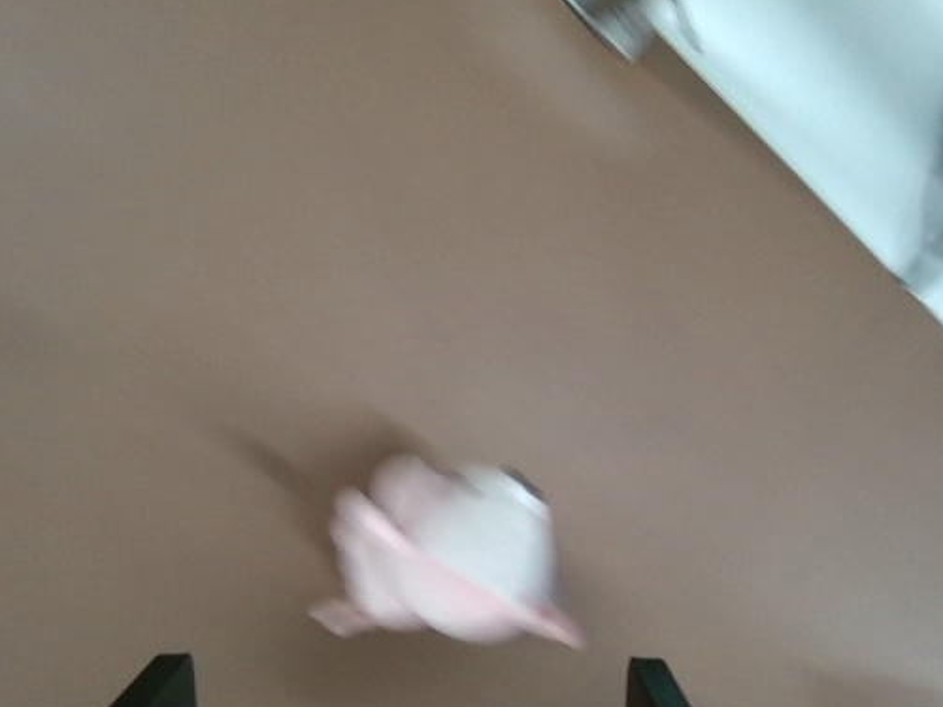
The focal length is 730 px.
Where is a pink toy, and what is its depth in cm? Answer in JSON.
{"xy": [444, 555], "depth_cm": 44.0}
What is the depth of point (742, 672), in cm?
72.7
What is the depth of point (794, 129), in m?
0.63
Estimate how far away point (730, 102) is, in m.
0.61
